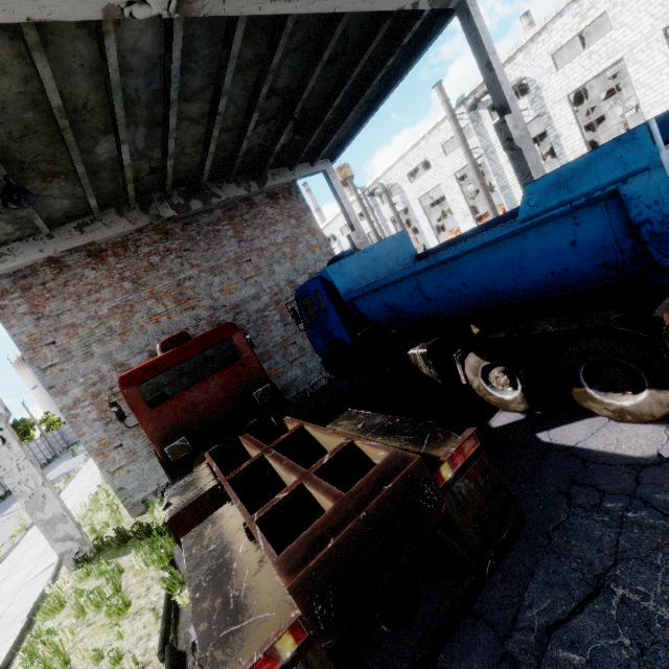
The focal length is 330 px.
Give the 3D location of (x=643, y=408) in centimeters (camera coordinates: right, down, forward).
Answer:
(373, 89, 404)

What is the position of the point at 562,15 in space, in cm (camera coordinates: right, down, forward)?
(1312, -1835, 1922)

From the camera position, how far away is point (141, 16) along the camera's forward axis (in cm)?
444

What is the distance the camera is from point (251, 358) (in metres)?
8.19

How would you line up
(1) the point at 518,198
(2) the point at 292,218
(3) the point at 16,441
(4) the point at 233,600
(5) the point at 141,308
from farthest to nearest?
(1) the point at 518,198, (2) the point at 292,218, (5) the point at 141,308, (3) the point at 16,441, (4) the point at 233,600

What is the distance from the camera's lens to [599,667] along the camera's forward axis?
92.5 inches

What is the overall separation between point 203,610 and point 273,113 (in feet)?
35.3

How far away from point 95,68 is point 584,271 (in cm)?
825

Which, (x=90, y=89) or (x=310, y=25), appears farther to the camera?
(x=310, y=25)

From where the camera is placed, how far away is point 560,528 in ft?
11.4

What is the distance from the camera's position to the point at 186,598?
5.25 meters

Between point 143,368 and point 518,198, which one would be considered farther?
point 518,198

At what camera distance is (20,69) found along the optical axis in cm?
505

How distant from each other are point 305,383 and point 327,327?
14.4 feet

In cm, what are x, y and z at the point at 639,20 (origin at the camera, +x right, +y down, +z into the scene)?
(1569, -1617, 1722)

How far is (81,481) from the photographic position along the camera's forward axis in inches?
793

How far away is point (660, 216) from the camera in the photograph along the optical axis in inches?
123

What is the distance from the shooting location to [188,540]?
155 inches

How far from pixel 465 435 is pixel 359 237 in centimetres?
1189

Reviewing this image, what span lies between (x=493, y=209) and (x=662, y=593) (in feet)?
92.8

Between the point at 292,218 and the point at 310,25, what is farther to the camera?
the point at 292,218

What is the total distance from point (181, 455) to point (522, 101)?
28790mm

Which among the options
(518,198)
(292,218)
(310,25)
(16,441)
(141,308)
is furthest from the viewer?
(518,198)
